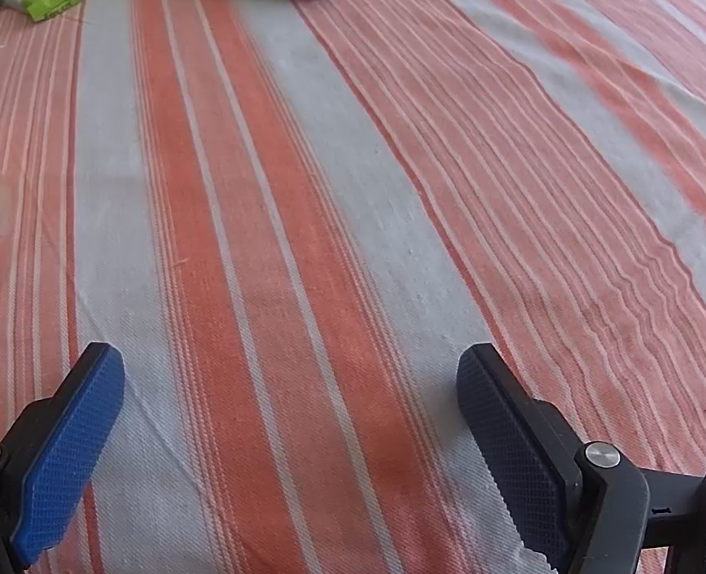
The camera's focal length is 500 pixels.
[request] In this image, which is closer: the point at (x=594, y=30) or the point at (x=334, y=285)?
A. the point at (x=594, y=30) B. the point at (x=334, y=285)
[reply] B. the point at (x=334, y=285)
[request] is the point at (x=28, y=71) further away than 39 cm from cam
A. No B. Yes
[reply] A. No
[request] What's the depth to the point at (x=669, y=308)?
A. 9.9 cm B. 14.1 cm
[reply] B. 14.1 cm
